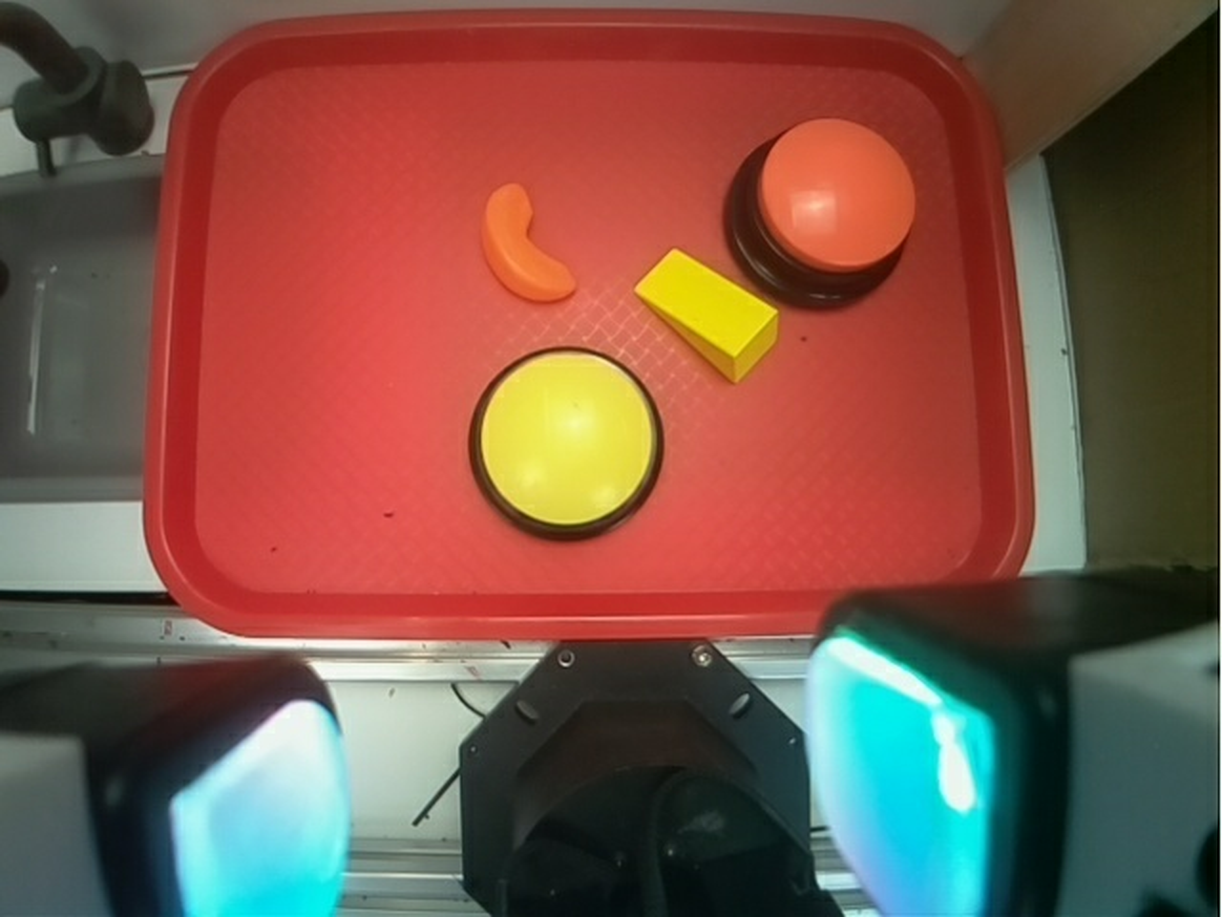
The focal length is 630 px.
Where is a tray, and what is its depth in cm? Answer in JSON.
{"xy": [337, 325], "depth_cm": 30.2}
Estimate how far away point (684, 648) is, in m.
0.285
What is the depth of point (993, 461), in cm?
29.4
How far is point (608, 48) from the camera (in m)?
0.309
